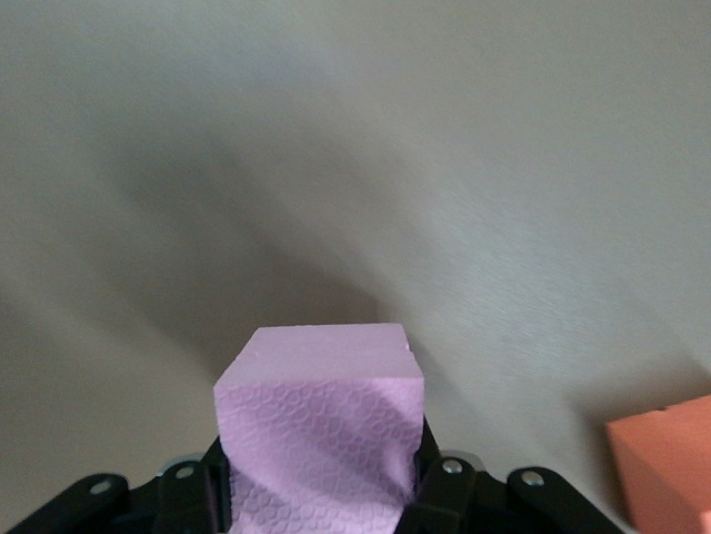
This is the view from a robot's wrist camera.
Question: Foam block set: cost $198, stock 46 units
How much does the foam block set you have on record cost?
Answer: $198

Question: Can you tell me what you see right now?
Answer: I see a pink textured block between my black gripper fingers, with part of an orange block to the right on a pale surface.

Question: Has the orange block seen at <666, 465> got more than 10 centimeters of space between it and the camera? True or false?
Answer: True

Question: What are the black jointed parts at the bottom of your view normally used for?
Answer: Gripping and holding objects

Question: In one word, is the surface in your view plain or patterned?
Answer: Plain

